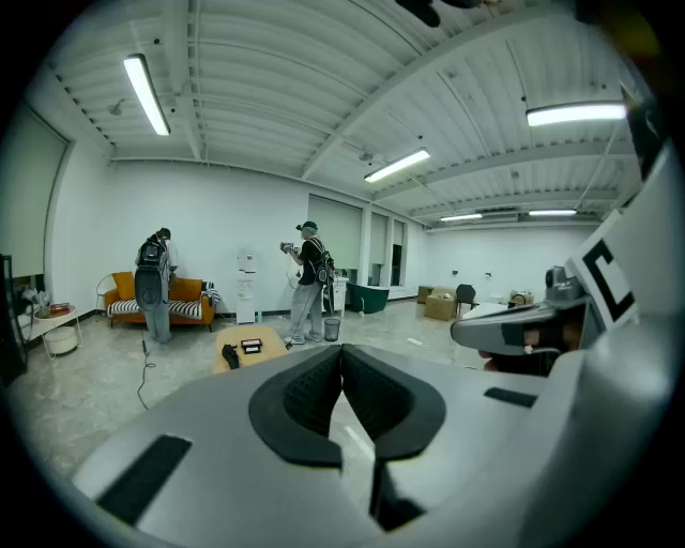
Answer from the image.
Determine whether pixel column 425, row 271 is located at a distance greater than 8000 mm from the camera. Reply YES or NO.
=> NO
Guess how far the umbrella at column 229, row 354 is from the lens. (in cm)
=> I'd estimate 80.7 cm.
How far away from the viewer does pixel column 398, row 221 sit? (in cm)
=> It's 476.6 cm away.
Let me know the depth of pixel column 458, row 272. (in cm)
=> Looks like 477.6 cm.
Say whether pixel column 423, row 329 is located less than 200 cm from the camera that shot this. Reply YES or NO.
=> NO
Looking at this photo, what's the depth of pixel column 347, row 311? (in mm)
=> Approximately 3454 mm.
